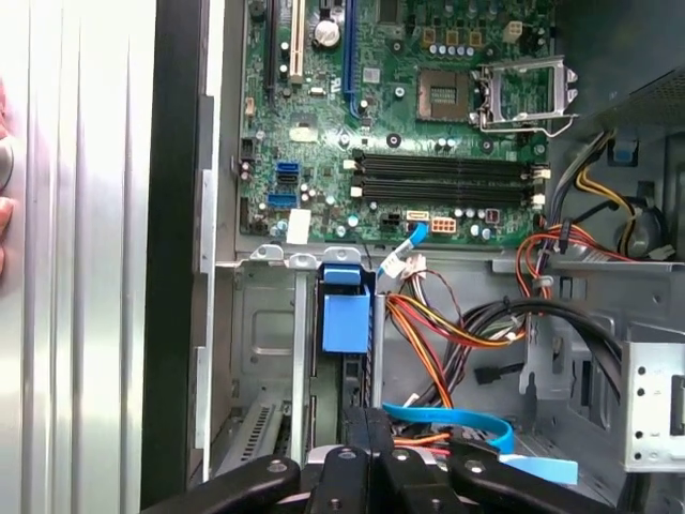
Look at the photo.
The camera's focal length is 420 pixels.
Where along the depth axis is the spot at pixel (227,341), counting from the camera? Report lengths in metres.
From the viewpoint of this photo, the spot at pixel (227,341) is 0.328 m away.
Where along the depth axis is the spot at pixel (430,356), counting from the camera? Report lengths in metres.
From the viewpoint of this photo, the spot at pixel (430,356) is 0.287 m away.
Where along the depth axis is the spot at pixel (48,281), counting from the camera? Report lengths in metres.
From the viewpoint of this photo, the spot at pixel (48,281) is 0.345 m away.
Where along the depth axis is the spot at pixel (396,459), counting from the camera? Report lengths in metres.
From the viewpoint of this photo, the spot at pixel (396,459) is 0.111 m away.
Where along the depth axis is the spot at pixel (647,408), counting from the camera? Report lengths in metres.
From the viewpoint of this photo, the spot at pixel (647,408) is 0.199 m away.
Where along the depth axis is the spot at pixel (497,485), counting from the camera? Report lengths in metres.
From the viewpoint of this photo, the spot at pixel (497,485) is 0.098 m away.
